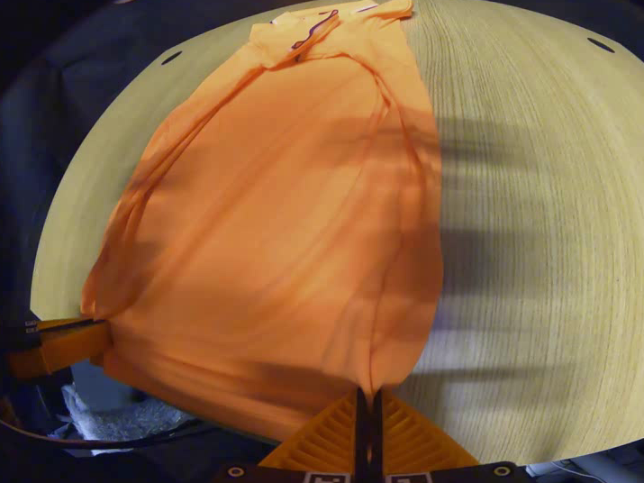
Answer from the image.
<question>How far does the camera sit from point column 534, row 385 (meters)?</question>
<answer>approx. 0.099 m</answer>
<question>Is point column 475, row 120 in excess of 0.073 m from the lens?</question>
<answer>yes</answer>
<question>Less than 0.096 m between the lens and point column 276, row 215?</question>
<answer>no</answer>
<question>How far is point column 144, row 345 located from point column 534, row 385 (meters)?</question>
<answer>approx. 0.252 m</answer>
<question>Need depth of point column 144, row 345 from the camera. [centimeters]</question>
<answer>approx. 17.2 cm</answer>
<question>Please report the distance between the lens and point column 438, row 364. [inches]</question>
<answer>approx. 4.8 in</answer>
